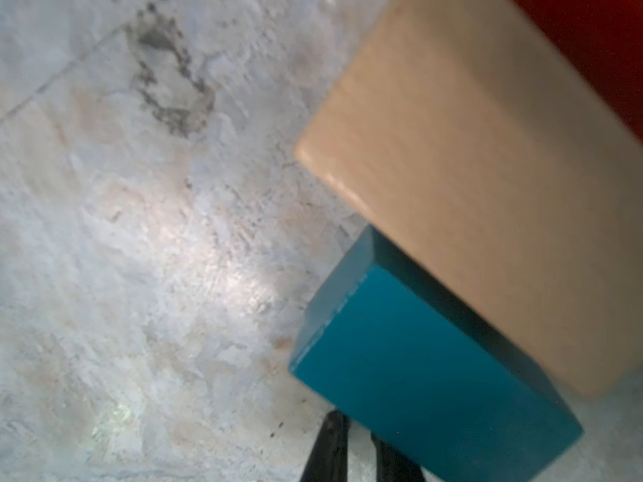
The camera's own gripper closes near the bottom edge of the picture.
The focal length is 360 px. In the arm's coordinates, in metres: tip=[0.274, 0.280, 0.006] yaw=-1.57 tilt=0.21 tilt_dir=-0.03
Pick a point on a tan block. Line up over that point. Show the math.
Tan block: at (466, 200)
Where the gripper would land: (356, 447)
Gap right in the picture ≈ 0.016 m
Gap up in the picture ≈ 0.067 m
Picture right, in the arm's axes = (cos(yaw), sin(yaw)) = (cos(-1.57), sin(-1.57)) = (0.001, -1.000)
Picture up, in the arm's axes = (-sin(yaw), cos(yaw)) = (1.000, 0.001)
Move = gap right · picture right + gap up · picture up = 0.016 · (0.001, -1.000) + 0.067 · (1.000, 0.001) = (0.067, -0.016) m
New position = tip + move = (0.274, 0.280) + (0.067, -0.016) = (0.341, 0.264) m
Distance to move = √(0.067² + (-0.016)²) = 0.069 m
Lined up already (within 0.02 m)? 0.069 ≥ 0.02, so no
